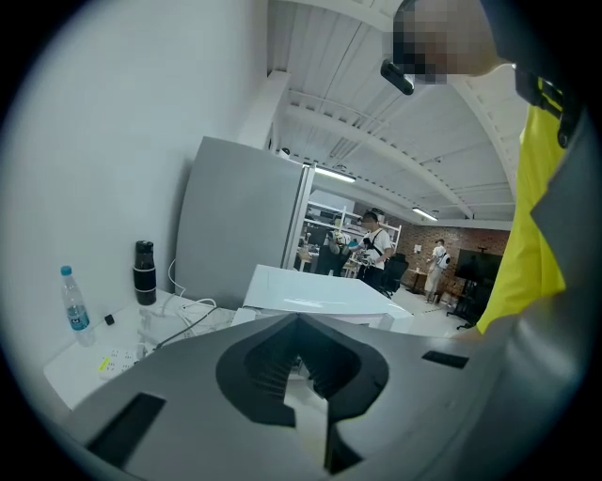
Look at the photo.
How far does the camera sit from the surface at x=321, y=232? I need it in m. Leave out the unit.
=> 3.087
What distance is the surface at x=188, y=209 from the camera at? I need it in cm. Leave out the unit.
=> 50.2
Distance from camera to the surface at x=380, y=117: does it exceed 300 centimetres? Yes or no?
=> No.
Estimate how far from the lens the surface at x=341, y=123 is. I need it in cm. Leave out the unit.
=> 184.5
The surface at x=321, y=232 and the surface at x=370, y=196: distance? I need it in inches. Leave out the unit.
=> 93.9
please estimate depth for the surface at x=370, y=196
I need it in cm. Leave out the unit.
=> 415.9
